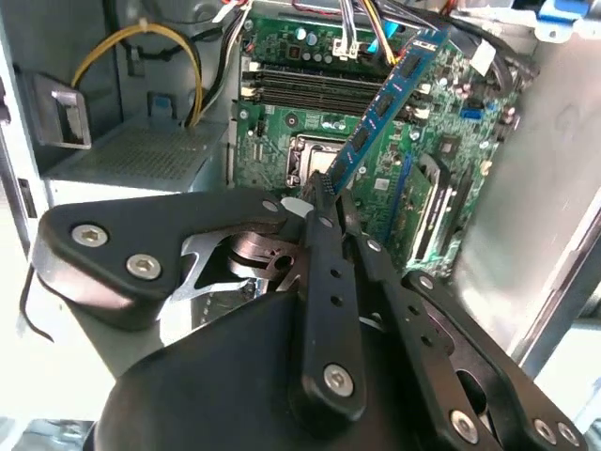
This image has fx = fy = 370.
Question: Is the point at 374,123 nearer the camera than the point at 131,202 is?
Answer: No

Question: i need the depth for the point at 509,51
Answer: The point at 509,51 sits about 0.254 m away.

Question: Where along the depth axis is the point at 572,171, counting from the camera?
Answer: Approximately 0.259 m.

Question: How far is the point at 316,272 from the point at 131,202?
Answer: I'd say 0.048 m.

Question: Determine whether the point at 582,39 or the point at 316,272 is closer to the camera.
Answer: The point at 316,272 is closer to the camera.

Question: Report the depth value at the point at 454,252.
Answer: 0.405 m.

